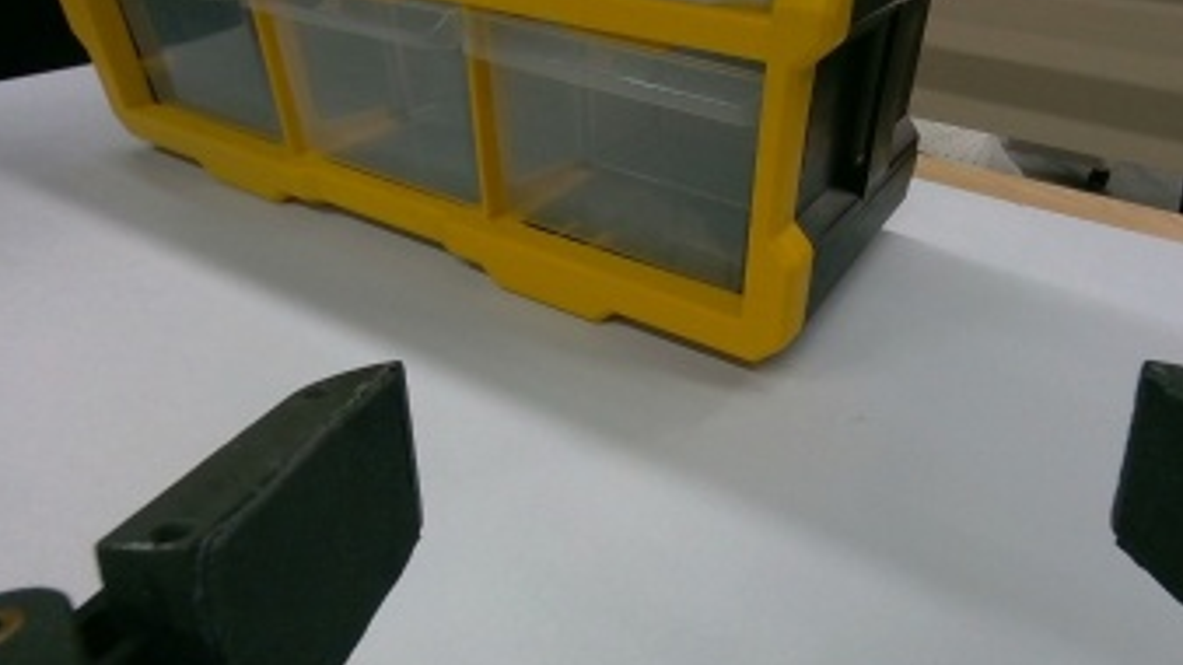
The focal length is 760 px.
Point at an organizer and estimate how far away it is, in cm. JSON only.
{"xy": [600, 99], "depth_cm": 26.2}
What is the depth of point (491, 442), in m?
0.240
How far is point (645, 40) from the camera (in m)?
0.235
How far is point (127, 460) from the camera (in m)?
0.225
